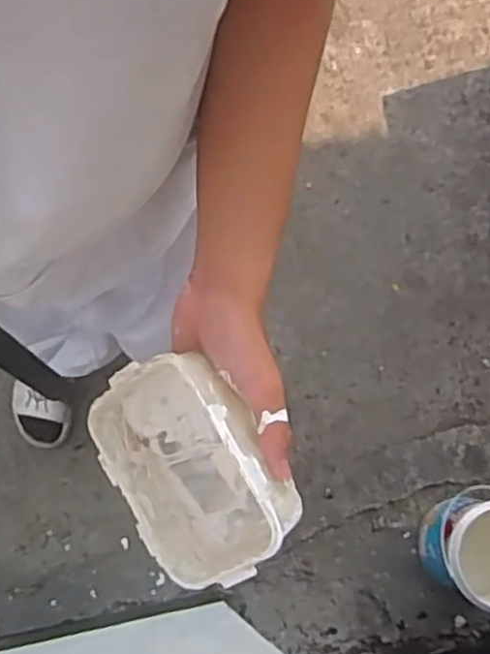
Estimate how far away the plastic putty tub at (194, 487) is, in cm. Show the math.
Endpoints: (126, 366), (255, 576)
Physical size ~ 16.4 cm
Size in the image = sqrt((255 - 126)**2 + (576 - 366)**2) = 246 px
Focal length ~ 730 px
Depth = focal length * physical size / size in the image = 730 * 16.4 / 246 = 48.7 cm
